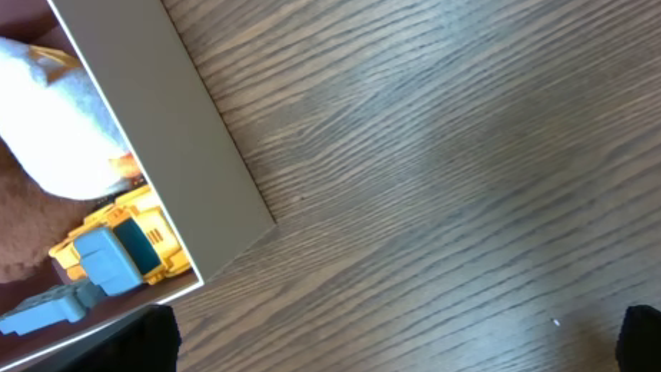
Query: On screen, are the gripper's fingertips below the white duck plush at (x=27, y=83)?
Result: Yes.
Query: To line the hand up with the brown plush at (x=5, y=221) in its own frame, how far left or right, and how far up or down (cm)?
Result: The gripper should go 22.6 cm to the left and 7.1 cm down.
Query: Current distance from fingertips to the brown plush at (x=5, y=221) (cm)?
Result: I estimate 28.4 cm.
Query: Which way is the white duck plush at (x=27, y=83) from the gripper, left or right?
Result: I'm going with left.
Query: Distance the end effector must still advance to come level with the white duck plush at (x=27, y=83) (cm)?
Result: It's 17.6 cm.
